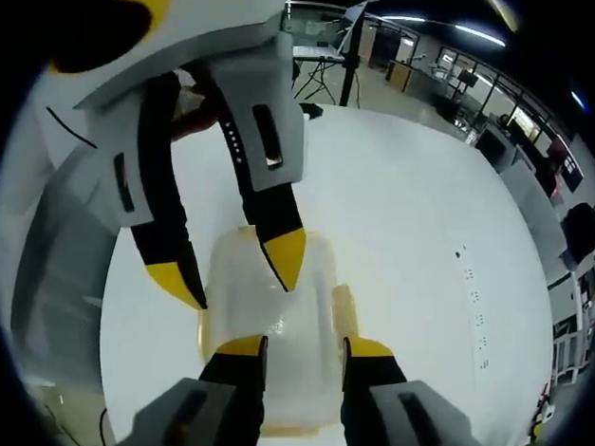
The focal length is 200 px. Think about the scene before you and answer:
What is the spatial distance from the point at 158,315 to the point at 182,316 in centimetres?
3.7

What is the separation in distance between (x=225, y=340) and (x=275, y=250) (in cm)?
16.0

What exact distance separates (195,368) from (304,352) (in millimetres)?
127

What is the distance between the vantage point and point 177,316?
19.0 centimetres

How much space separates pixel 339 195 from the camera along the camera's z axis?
313 millimetres

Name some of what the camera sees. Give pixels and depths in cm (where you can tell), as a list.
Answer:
- container (305,301): 21.7 cm
- yellow latch (343,315): 20.9 cm
- tripod (352,54)

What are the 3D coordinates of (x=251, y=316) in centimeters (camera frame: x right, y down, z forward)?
(-5.3, 10.4, 20.2)

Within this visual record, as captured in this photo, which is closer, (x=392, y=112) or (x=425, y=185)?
(x=425, y=185)

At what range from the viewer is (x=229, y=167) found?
334 millimetres

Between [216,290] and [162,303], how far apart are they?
79 millimetres

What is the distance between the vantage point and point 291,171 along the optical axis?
7.9cm

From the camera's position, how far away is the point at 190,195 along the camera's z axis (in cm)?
29.3

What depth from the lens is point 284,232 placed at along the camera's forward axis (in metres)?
0.094

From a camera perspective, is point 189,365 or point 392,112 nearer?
point 189,365

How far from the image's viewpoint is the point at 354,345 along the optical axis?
0.293ft

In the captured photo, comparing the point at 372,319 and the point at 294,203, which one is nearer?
the point at 294,203

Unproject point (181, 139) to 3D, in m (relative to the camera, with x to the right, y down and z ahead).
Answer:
(-0.275, -0.204, 0.391)

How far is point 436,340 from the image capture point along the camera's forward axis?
18.8cm
